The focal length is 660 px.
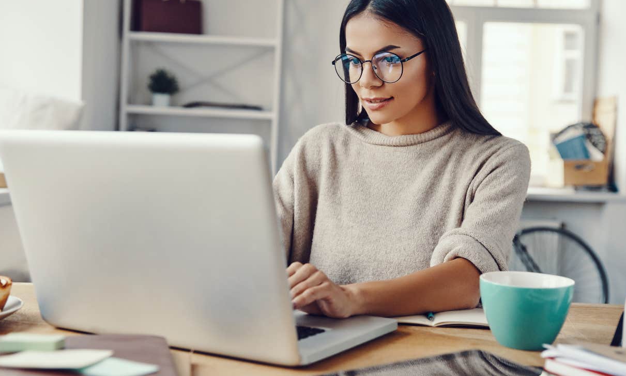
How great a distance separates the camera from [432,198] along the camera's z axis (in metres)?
1.35

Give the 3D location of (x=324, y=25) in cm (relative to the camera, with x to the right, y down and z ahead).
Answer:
(6, -91, 369)

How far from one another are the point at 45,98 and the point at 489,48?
249 cm

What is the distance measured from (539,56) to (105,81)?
8.19ft

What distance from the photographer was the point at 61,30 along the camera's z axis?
3.03 metres

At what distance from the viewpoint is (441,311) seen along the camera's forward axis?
3.38ft

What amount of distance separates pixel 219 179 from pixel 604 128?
3.55 m

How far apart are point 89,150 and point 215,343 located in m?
0.25

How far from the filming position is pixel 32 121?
105 inches

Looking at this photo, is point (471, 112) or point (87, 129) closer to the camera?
point (471, 112)

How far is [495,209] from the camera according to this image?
118cm

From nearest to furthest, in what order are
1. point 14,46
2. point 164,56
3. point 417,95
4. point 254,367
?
point 254,367 → point 417,95 → point 14,46 → point 164,56

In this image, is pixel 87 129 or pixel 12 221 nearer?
pixel 12 221

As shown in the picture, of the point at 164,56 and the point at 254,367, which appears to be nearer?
the point at 254,367

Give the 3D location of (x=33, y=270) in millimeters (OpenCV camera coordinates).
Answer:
(-357, 105, 840)

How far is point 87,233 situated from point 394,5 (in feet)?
2.54

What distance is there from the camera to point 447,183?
134 cm

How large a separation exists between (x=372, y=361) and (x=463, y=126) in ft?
2.42

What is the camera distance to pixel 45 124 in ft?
8.78

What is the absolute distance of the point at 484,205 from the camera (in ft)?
3.93

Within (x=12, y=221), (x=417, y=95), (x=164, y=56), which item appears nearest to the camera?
(x=417, y=95)

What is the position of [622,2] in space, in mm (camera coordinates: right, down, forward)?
(1684, -1007, 3596)

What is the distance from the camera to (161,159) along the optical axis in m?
0.67
